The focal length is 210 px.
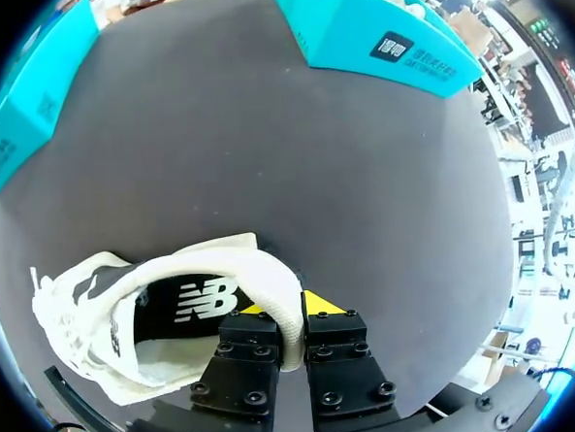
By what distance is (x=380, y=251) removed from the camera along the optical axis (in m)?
0.213

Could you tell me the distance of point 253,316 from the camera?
86 mm

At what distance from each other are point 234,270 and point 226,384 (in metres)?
0.051

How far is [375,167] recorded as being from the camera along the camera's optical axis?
0.739 feet

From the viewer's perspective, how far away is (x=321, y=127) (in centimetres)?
21.5

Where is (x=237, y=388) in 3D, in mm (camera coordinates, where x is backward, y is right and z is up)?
(-48, -17, -57)

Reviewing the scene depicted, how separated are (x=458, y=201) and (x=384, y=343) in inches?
10.43

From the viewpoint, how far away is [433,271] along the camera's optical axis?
9.14 inches

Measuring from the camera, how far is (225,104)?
0.193 metres

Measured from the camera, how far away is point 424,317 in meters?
0.220

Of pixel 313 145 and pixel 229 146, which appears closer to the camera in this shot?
pixel 229 146

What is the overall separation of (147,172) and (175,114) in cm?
7.0

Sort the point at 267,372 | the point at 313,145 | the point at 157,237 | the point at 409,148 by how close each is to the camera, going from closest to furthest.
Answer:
the point at 267,372, the point at 157,237, the point at 313,145, the point at 409,148

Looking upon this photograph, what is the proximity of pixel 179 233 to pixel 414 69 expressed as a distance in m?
0.407

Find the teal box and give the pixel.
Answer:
(378, 32)

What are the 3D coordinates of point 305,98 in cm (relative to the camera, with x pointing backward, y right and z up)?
(-21.6, 2.1, 14.1)

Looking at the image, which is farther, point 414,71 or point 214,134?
point 414,71

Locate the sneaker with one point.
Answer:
(153, 308)

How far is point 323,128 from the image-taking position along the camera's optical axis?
0.215 meters
